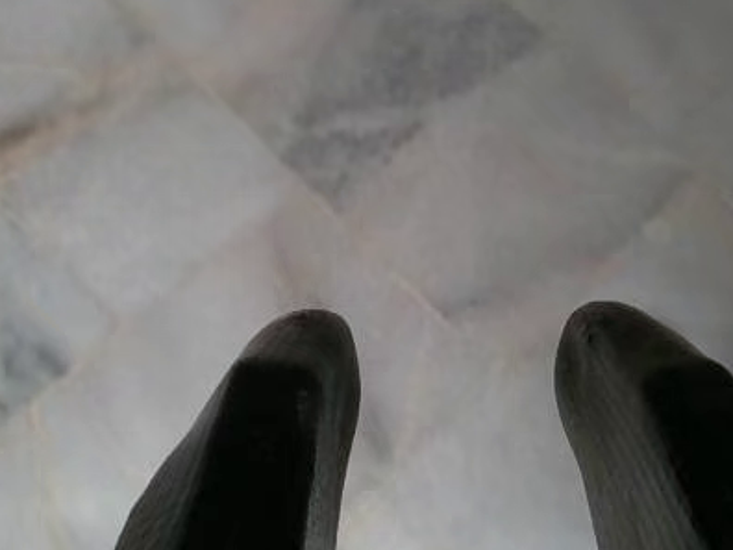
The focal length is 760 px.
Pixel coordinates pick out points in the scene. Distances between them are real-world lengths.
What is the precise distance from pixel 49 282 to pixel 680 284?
2.055ft

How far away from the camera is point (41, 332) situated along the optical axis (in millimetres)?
799

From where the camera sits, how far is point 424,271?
689 mm

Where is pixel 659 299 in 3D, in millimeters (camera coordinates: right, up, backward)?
(253, -21, -634)

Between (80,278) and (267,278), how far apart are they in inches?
8.31

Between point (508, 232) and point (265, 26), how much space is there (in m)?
0.328

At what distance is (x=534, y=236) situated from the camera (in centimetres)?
66.6

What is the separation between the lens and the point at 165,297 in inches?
29.90

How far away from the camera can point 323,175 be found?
0.724m

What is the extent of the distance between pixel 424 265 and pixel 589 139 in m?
0.186

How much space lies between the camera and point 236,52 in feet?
2.538

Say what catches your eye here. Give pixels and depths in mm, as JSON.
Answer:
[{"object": "floor", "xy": [397, 80], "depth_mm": 715}]

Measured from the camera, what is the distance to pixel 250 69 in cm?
76.5

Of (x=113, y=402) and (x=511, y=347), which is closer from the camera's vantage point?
(x=511, y=347)

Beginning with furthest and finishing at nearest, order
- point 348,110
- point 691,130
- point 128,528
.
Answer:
1. point 348,110
2. point 691,130
3. point 128,528

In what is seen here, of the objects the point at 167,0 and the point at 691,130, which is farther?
the point at 167,0

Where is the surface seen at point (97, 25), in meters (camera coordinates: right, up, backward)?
(-0.290, 0.270, -0.825)

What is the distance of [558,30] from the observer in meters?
0.679
